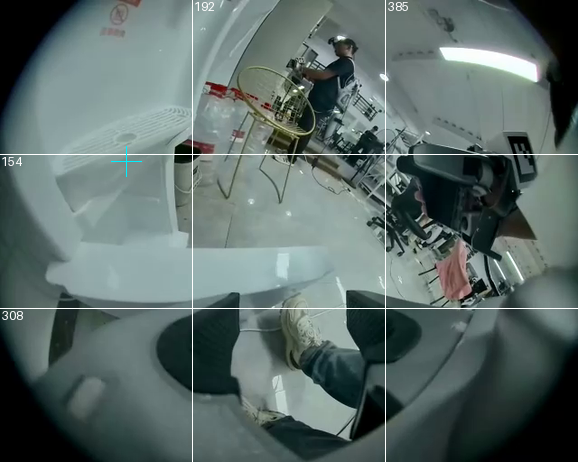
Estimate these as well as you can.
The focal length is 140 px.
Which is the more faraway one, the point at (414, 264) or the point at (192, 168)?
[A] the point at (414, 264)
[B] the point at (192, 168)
[A] the point at (414, 264)

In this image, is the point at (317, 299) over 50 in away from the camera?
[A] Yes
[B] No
[B] No

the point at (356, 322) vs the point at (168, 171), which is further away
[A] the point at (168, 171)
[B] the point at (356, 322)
[A] the point at (168, 171)

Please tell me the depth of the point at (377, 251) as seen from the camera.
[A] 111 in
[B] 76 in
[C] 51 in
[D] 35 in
[C] 51 in

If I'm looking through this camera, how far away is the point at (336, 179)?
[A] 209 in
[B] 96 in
[B] 96 in

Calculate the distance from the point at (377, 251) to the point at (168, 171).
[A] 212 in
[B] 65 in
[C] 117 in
[B] 65 in

